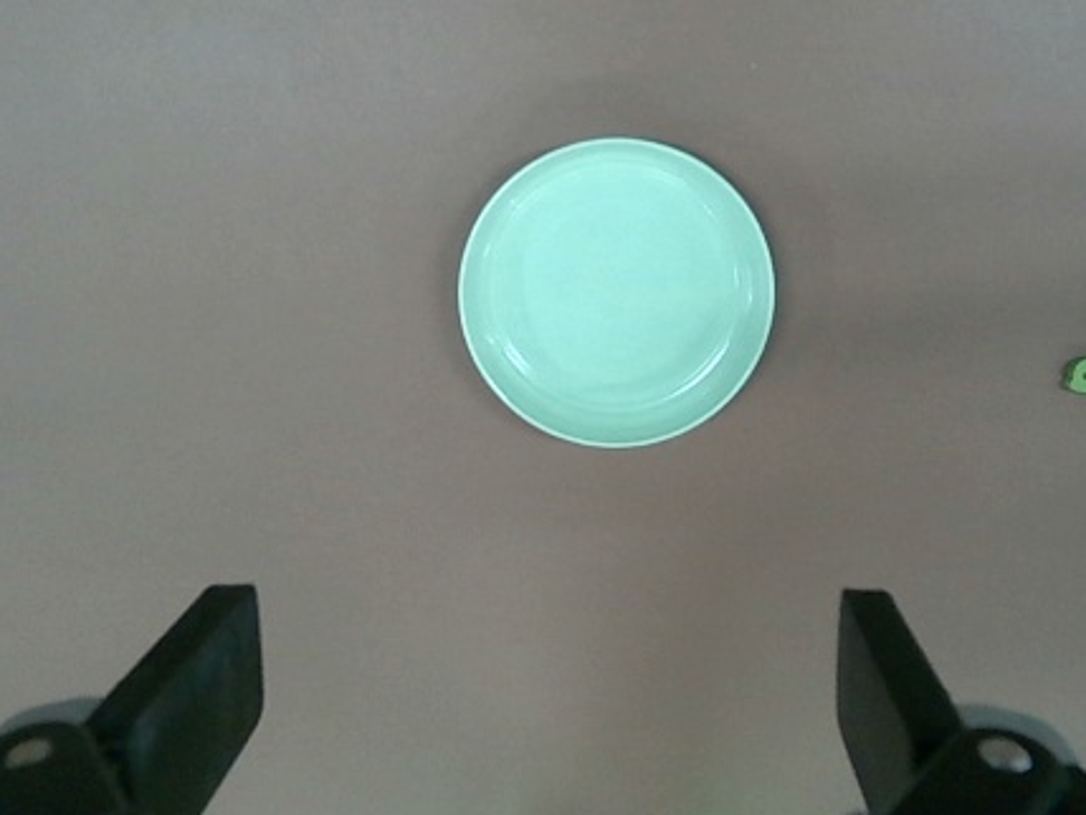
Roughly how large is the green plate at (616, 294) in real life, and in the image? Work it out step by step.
Real size ~ 20.0 cm
Edge pixels: (459, 293), (773, 293)
Size in pixels = 773 - 459 = 314 px
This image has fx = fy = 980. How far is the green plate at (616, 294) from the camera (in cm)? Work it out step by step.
Distance = focal length * real size / size in pixels = 980 * 20.0 / 314 = 62.4 cm
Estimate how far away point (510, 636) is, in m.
0.692
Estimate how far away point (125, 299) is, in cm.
64.4
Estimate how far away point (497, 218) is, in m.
0.623
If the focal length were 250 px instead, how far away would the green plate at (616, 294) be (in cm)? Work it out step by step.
Distance = focal length * real size / size in pixels = 250 * 20.0 / 314 = 15.9 cm
